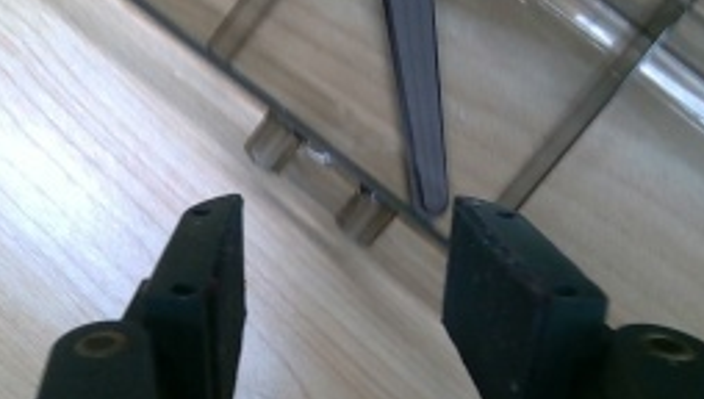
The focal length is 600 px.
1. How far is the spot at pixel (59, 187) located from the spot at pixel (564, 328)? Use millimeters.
123 mm
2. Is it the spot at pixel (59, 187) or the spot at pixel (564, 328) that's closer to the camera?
the spot at pixel (564, 328)
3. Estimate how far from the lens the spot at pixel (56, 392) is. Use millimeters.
59 mm
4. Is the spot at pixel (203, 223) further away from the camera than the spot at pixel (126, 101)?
no
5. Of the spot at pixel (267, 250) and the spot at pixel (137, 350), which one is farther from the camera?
the spot at pixel (267, 250)
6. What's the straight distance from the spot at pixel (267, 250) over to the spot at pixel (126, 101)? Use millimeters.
51 mm
